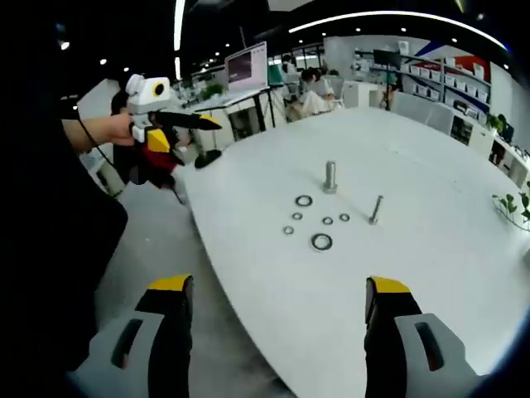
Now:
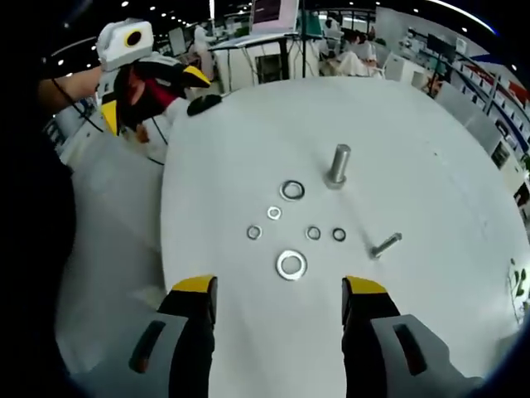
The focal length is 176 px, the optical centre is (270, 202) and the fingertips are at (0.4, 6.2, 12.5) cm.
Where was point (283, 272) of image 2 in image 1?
[317, 248]
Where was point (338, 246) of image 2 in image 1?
[347, 224]
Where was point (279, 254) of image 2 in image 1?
[310, 237]
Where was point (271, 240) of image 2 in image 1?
[302, 232]
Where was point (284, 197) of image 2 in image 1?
[300, 206]
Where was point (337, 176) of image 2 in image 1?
[331, 183]
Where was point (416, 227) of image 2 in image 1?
[399, 200]
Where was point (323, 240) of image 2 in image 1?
[335, 223]
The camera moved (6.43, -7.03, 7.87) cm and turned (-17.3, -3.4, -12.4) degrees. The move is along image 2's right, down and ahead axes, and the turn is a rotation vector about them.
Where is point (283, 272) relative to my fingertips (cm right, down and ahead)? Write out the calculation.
Same point in image 1: (317, 248)
Lens distortion: small
Without the rotation = (317, 248) rotated by (17.3, 3.4, 12.4) degrees = (321, 204)
Disparity in y = 204 − 272 = -68 px
Pixels from centre = 204 − 202 = 2 px
Depth = (focal length × move down − pixels from centre × move ahead) / disparity = (176 × (-7.03) − 2 × 7.87) / (-68) = (-1237.28 − 15.74) / (-68) = -1253.02 / (-68) = 18.4 cm
Right of the camera ≈ 1.4 cm
Down from the camera ≈ 7.8 cm
From the fingertips = (right, down, depth) − fingertips = (1.4, 7.8, 18.4) − (0.4, 6.2, 12.5) = (1.0, 1.6, 5.9) cm
Between the fingers? no
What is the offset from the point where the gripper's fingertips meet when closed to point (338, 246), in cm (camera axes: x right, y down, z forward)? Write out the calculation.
Same point in image 1: (347, 224)
Lens distortion: small
Without the rotation = (347, 224) rotated by (17.3, 3.4, 12.4) degrees = (358, 188)
Disparity in y = 188 − 246 = -58 px
Pixels from centre = 188 − 202 = -14 px
Depth = (focal length × move down − pixels from centre × move ahead) / disparity = (176 × (-7.03) − (-14) × 7.87) / (-58) = (-1237.28 − (-110.18)) / (-58) = -1127.1 / (-58) = 19.4 cm
Right of the camera ≈ 8.1 cm
Down from the camera ≈ 5.2 cm
From the fingertips = (right, down, depth) − fingertips = (8.1, 5.2, 19.4) − (0.4, 6.2, 12.5) = (7.7, -1.0, 6.9) cm
Between the fingers? no
